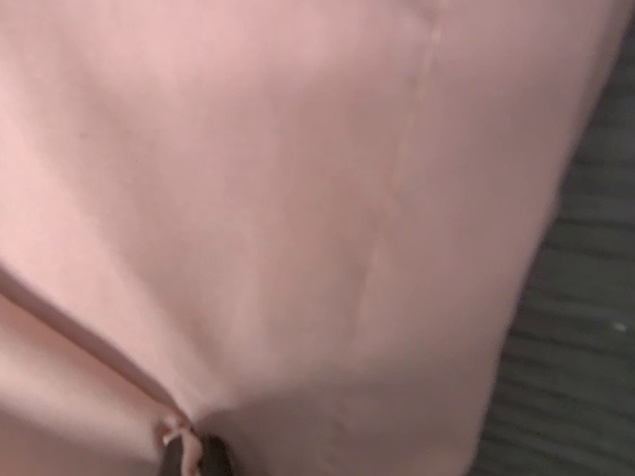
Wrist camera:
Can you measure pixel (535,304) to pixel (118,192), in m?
0.066 m.
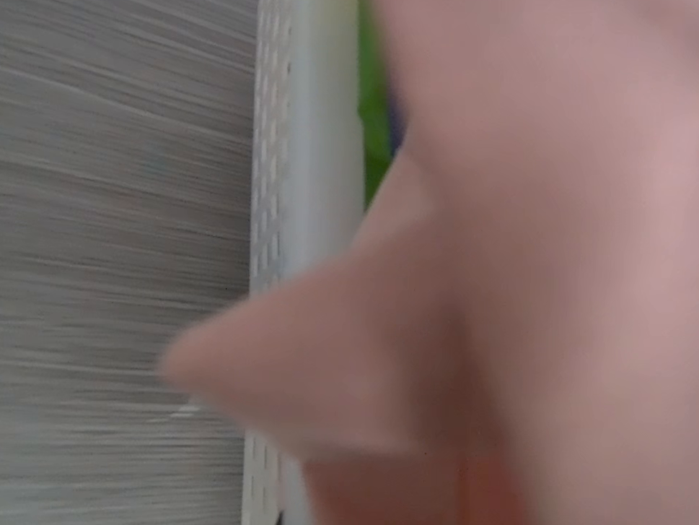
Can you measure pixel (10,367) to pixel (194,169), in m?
0.092 m.
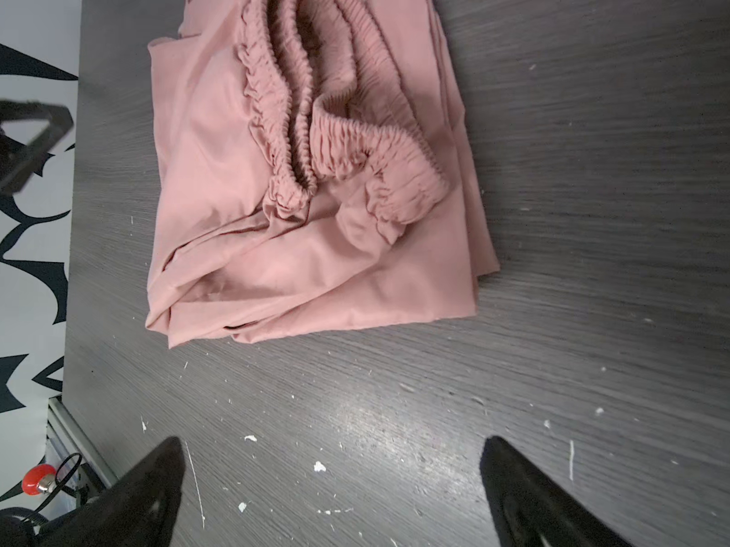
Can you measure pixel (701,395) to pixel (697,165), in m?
0.083 m.
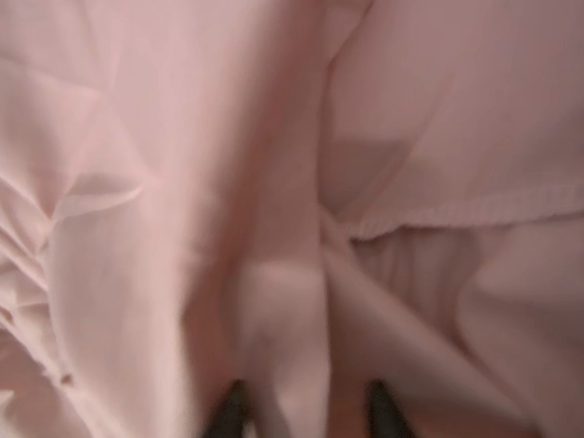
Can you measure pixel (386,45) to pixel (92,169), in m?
0.110 m.
